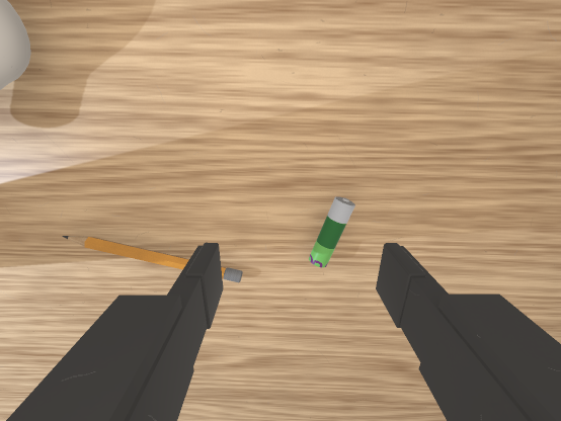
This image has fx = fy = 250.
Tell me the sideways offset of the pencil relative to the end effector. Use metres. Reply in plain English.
0.109 m to the left.

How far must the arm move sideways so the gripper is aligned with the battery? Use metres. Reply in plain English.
That's 0.024 m to the right.

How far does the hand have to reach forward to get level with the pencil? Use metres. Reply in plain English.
0.057 m along the approach axis.

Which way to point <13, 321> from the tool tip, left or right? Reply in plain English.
For point <13, 321>, it's left.

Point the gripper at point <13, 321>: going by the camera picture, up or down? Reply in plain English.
Looks like down.

